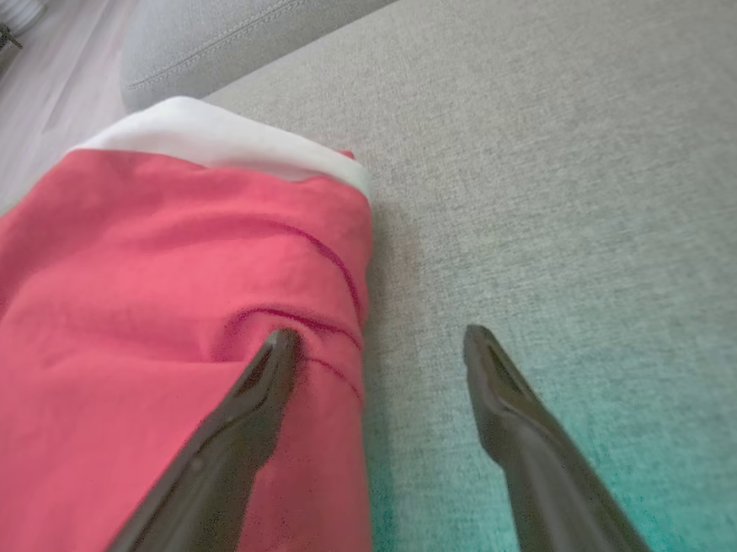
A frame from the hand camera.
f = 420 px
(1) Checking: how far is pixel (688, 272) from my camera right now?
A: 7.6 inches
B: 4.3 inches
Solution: B
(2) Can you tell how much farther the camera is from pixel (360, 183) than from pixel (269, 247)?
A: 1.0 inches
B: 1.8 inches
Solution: A
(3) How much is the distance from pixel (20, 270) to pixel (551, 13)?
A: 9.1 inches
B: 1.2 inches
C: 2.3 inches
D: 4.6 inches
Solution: A
